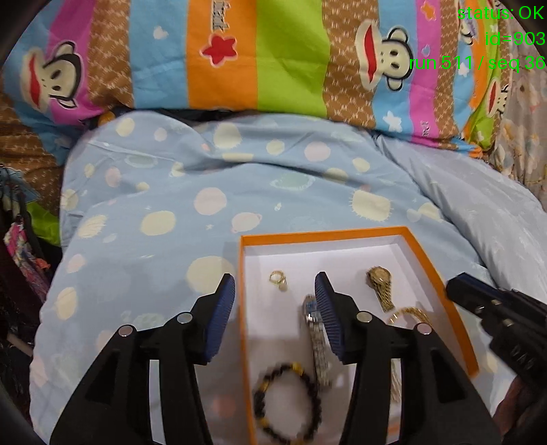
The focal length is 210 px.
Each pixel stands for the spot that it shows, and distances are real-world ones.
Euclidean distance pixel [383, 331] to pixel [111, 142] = 50.8 cm
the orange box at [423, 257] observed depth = 19.7 cm
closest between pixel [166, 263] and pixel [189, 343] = pixel [189, 343]
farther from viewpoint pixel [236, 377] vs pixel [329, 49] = pixel [329, 49]
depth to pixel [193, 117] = 40.9 cm
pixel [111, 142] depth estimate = 32.4 cm
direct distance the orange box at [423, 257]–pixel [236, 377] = 22.9 cm
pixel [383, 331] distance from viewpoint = 6.5 cm
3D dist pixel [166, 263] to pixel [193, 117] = 35.0 cm
